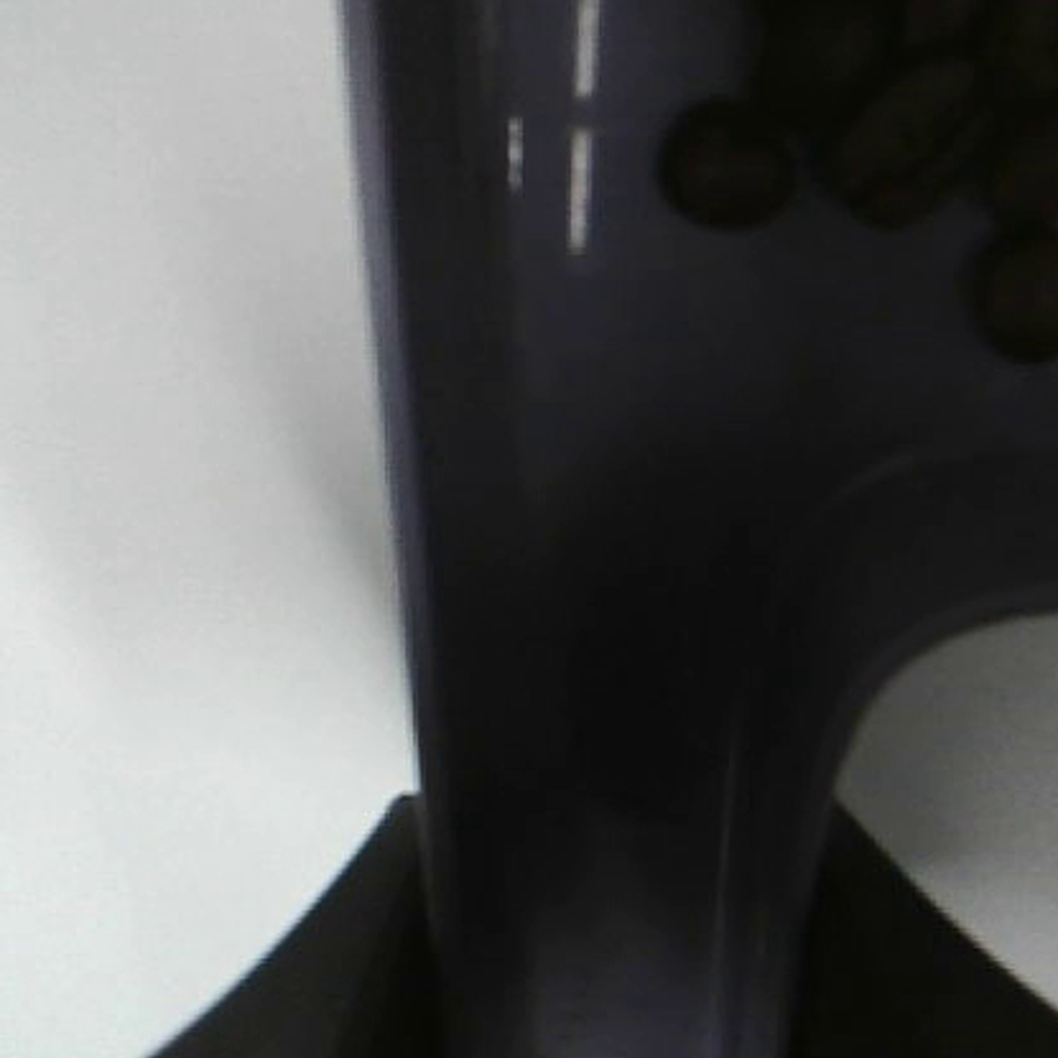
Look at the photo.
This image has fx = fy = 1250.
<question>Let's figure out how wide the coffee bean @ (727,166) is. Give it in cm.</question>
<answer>1.1</answer>
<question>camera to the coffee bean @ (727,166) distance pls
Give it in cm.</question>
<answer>10.5</answer>
